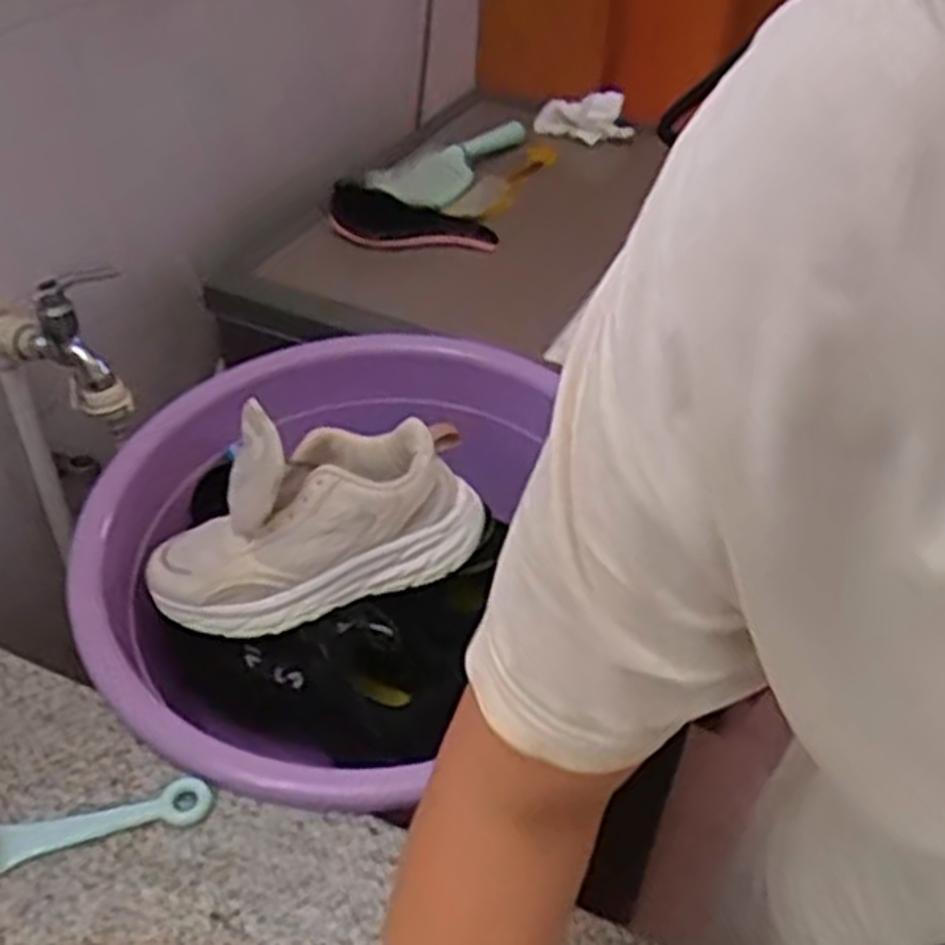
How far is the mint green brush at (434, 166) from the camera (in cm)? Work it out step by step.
Edge pixels: (367, 188), (526, 128)
Physical size across the view ≈ 19.0 cm
Size in pixels = √((526 - 367)² + (188 - 128)²) = 170 px
Focal length ≈ 1010 px
Depth = focal length × physical size / size in pixels = 1010 × 19.0 / 170 = 112.9 cm
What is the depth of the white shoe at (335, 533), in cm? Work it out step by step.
Edge pixels: (155, 548), (476, 548)
Physical size across the view ≈ 23.4 cm
Size in pixels = 476 - 155 = 321 px
Depth = focal length × physical size / size in pixels = 1010 × 23.4 / 321 = 73.6 cm
